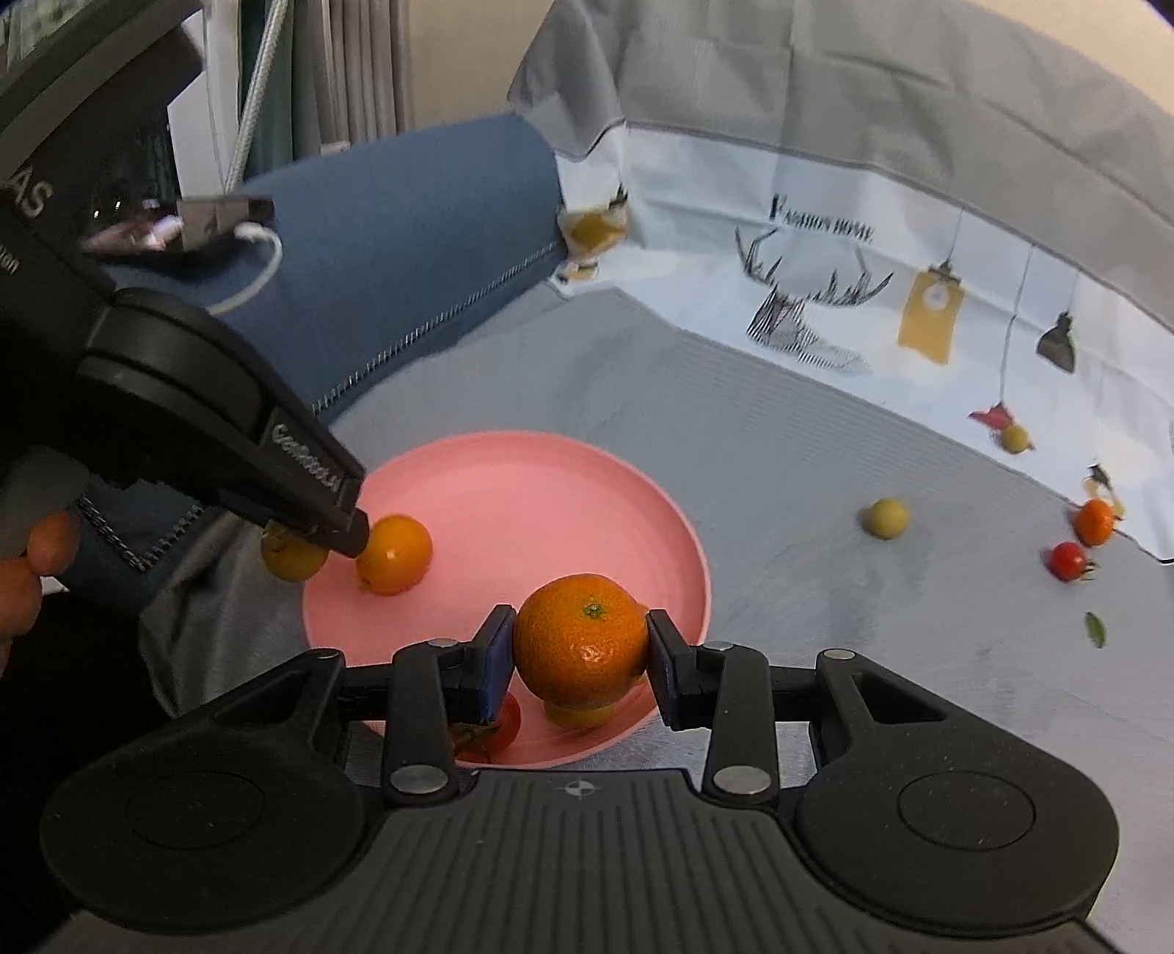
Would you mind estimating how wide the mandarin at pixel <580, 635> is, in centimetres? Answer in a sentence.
The mandarin at pixel <580, 635> is roughly 3.4 cm across.

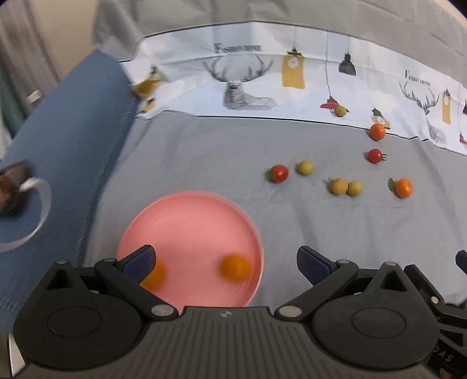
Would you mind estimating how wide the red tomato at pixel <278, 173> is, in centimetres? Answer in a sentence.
The red tomato at pixel <278, 173> is roughly 3.8 cm across.

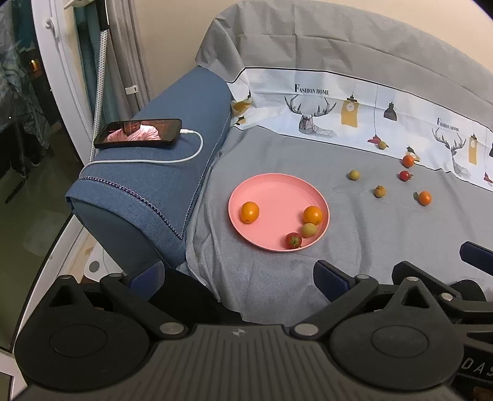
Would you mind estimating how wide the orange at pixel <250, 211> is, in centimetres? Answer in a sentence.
The orange at pixel <250, 211> is roughly 3.6 cm across.

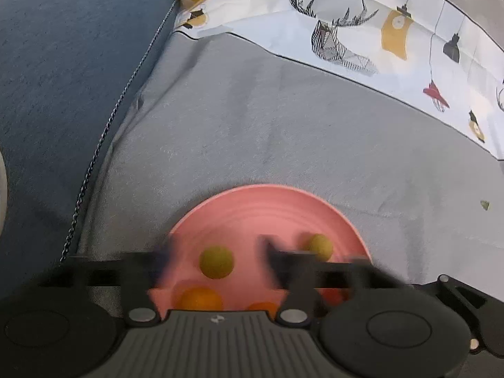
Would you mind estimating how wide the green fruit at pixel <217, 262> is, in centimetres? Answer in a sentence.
The green fruit at pixel <217, 262> is roughly 2.8 cm across.

